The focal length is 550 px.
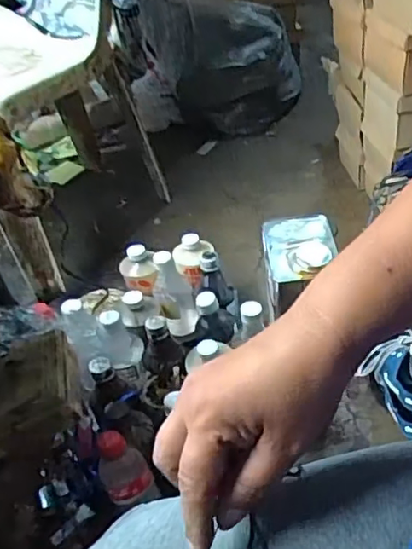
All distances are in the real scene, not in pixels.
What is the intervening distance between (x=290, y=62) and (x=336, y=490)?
4.962 ft

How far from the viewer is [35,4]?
1.22m

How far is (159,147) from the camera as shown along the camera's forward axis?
1.51 m

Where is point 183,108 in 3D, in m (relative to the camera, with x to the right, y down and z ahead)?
(-0.041, -0.449, 1.617)

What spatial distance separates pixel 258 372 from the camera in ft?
0.89

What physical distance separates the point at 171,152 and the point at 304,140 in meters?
0.35

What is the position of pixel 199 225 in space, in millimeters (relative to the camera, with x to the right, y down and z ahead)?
(-3, -107, 1303)

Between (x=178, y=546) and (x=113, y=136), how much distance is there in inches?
57.09

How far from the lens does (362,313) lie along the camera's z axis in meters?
0.28

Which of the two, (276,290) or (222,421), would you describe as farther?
(276,290)

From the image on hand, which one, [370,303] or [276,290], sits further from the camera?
[276,290]

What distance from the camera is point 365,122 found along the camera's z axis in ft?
3.90

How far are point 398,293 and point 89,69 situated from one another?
87.1 centimetres

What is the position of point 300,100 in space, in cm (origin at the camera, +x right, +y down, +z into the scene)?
(28.6, -49.6, 162.1)

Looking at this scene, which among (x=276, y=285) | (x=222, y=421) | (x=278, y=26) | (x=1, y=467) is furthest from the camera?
(x=278, y=26)

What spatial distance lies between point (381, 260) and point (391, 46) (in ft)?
2.76

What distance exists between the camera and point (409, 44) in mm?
933

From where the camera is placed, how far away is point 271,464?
0.873 feet

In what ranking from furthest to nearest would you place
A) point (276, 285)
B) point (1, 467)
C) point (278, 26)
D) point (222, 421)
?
point (278, 26) > point (276, 285) > point (1, 467) > point (222, 421)

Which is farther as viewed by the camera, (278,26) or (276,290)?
(278,26)

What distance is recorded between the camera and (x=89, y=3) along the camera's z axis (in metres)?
1.12

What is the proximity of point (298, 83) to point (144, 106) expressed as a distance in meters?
0.44

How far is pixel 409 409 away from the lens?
28.71 inches
